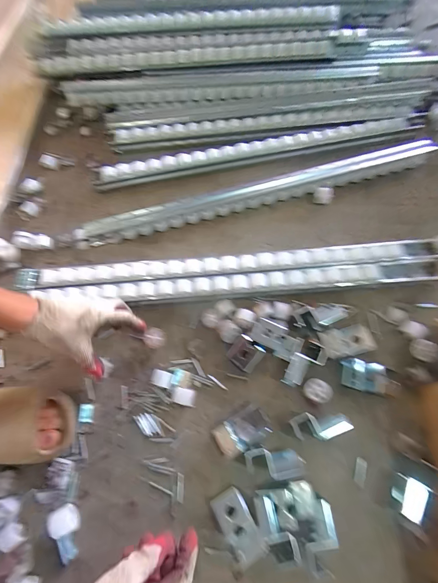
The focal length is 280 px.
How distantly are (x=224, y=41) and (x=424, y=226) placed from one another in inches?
28.06

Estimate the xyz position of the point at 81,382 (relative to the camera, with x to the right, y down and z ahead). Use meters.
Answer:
(-0.256, 0.169, 0.521)

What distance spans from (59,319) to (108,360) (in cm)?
15.2

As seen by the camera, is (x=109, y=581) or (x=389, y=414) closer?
(x=109, y=581)

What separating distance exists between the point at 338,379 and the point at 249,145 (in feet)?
1.818

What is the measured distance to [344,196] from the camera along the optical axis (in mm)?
647

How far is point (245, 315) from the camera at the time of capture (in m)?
0.519

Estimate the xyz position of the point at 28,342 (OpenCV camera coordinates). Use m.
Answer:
(-0.380, 0.101, 0.562)

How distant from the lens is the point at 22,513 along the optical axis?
1.409 ft

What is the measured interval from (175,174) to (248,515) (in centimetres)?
68.9

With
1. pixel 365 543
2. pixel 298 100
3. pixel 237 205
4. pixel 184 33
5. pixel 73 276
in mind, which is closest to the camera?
pixel 365 543

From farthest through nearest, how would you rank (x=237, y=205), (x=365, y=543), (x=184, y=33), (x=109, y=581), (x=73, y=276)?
1. (x=184, y=33)
2. (x=237, y=205)
3. (x=73, y=276)
4. (x=365, y=543)
5. (x=109, y=581)

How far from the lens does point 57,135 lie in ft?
2.692

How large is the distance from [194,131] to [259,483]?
0.772 m

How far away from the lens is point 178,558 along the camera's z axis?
329mm

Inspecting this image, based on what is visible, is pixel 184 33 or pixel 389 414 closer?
pixel 389 414

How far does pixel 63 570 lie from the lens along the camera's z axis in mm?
408

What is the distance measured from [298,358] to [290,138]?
53.2 cm

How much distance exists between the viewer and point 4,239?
0.623 meters

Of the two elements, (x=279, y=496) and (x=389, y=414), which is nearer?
(x=279, y=496)

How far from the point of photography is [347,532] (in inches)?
16.25

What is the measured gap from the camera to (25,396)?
45.6 centimetres

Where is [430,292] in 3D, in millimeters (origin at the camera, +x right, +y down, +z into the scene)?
(414, 1, 550)
